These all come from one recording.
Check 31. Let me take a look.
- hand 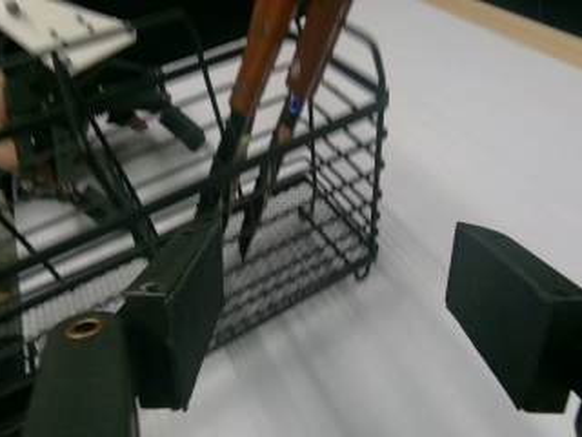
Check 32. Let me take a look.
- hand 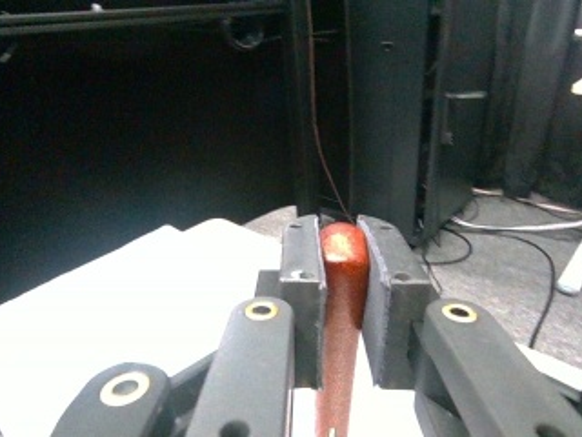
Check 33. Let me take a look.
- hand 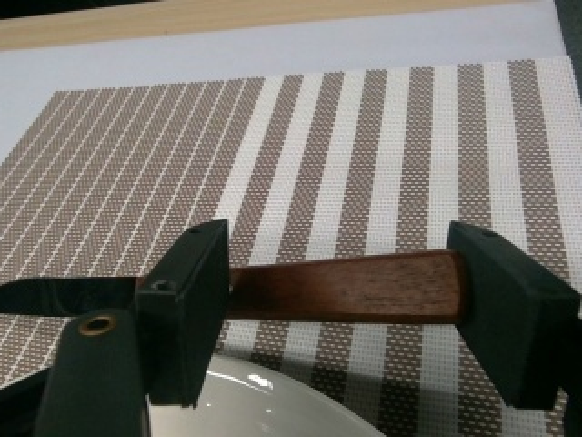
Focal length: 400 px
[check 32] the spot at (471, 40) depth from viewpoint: 148 centimeters
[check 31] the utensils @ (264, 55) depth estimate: 17 centimeters
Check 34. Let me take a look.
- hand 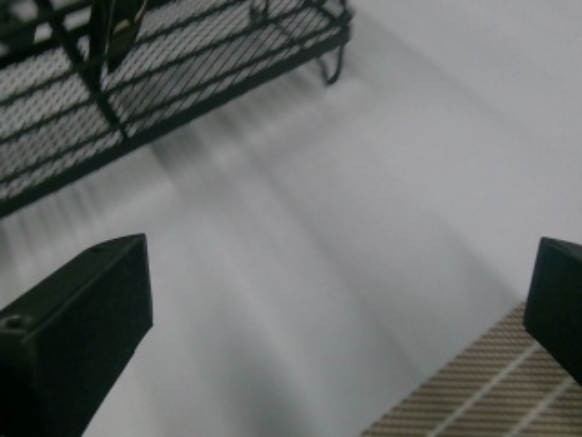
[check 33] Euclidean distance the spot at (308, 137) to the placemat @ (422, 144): 5 centimeters
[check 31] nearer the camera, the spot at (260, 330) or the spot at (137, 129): The spot at (260, 330)
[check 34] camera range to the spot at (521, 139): 17 centimeters
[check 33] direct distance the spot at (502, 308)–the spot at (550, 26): 19 centimeters
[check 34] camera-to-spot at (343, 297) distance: 14 centimeters
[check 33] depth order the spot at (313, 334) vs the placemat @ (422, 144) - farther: The placemat @ (422, 144)
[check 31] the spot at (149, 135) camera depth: 37 centimeters
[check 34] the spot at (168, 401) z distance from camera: 13 centimeters
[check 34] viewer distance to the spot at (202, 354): 13 centimeters
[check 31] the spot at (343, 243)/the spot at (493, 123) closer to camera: The spot at (343, 243)
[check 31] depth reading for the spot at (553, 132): 31 centimeters
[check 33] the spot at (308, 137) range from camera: 19 centimeters
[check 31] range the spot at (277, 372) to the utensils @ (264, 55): 16 centimeters
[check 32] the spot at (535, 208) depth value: 200 centimeters
